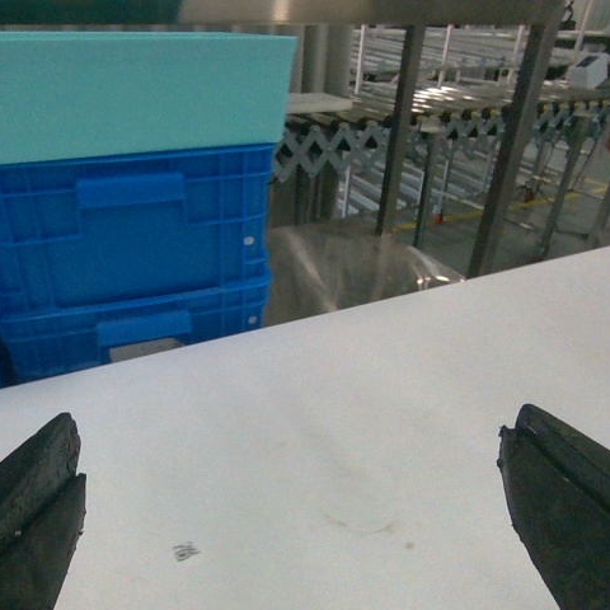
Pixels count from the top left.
[request] Robot self-check: advance 30 inches in gripper direction; still short of the big teal box at pixel 42,95? (yes/no)
[reply] no
[request] Relative to my fingertips, how far to the side is the big teal box at pixel 42,95 in inches?
[reply] left by 7.2 inches
[request] Find the gripper-frame vertical offset from the pointing axis to the big teal box at pixel 42,95. Report lengths in inches.
[reply] up by 0.4 inches
